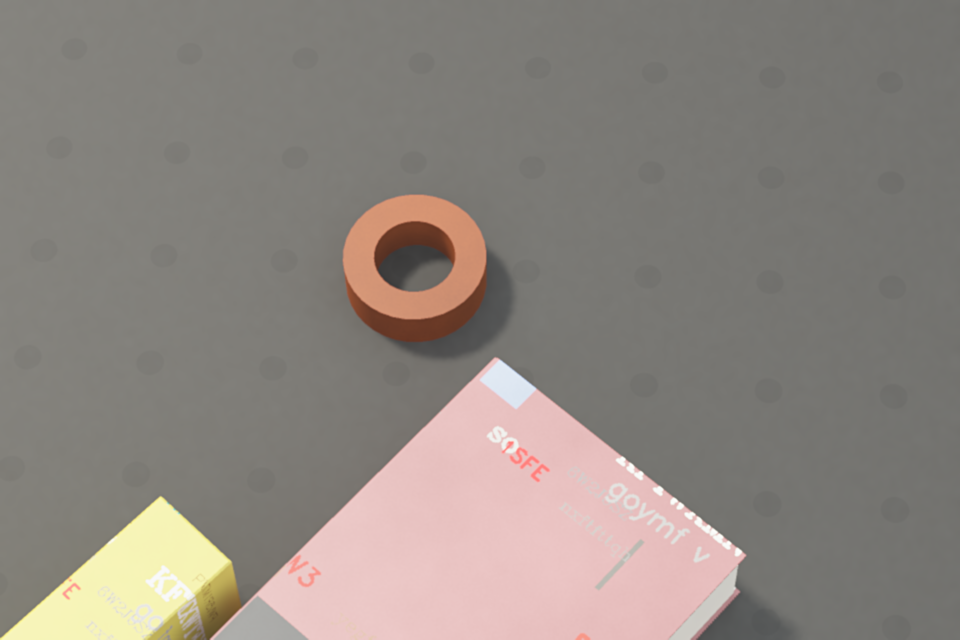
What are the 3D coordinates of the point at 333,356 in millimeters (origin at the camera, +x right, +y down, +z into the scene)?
(-57, 14, 1112)

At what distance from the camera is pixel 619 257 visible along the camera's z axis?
113.1 centimetres

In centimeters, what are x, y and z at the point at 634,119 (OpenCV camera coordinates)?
(6.3, -8.2, 116.1)

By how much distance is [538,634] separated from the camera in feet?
3.340

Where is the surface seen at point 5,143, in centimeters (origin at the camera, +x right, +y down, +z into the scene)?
(-19.4, -7.2, 116.1)

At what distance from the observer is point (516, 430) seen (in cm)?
105.7

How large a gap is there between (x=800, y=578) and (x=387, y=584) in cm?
15.7

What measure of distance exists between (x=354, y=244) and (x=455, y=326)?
0.167 ft

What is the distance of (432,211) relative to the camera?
1.120 m

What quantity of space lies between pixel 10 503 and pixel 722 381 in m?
0.278

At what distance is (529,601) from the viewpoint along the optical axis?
3.360 feet

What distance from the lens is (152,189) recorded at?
3.770ft

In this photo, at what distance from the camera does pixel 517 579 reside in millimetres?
1028

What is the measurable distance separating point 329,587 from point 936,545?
230 millimetres

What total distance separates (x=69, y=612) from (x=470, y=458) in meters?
0.157

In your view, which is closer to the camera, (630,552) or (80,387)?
(630,552)

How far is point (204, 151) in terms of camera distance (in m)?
1.157

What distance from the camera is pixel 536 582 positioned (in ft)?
3.371

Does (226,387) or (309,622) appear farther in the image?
(226,387)

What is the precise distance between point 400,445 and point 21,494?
5.74 inches
